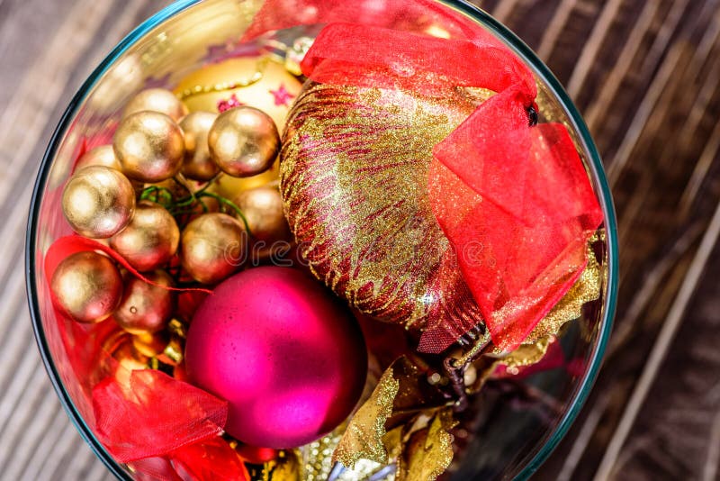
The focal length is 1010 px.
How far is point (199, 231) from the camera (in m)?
0.36
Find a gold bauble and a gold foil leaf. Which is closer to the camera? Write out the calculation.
Gold bauble: at (251, 95), depth ≈ 38.7 cm
Gold foil leaf: at (369, 425), depth ≈ 34.4 cm
Compare the depths: 34.4 < 38.7
Closer: gold foil leaf
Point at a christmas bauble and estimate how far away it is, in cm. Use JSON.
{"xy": [375, 200], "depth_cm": 31.9}
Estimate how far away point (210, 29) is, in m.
0.40
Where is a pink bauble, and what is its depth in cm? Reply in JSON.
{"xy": [277, 357], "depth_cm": 33.6}
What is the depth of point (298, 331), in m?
0.34
